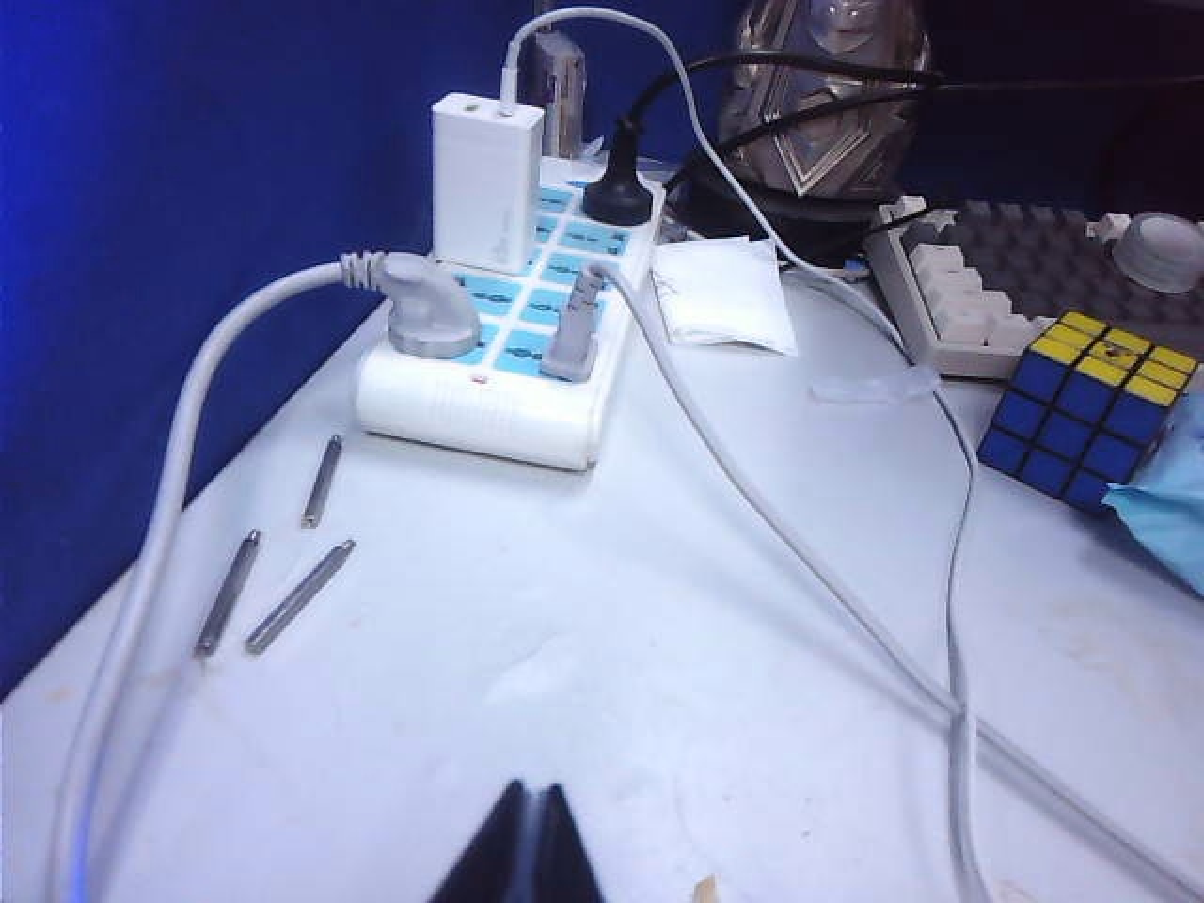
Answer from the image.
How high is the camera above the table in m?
0.218
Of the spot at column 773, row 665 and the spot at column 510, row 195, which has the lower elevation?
spot at column 773, row 665
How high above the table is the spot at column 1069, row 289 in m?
0.037
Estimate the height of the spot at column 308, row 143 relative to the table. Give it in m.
0.094
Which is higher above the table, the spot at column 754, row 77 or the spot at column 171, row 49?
spot at column 171, row 49
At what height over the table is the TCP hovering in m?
0.129
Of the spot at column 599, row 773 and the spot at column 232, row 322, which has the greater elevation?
spot at column 232, row 322
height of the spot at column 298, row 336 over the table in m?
0.021
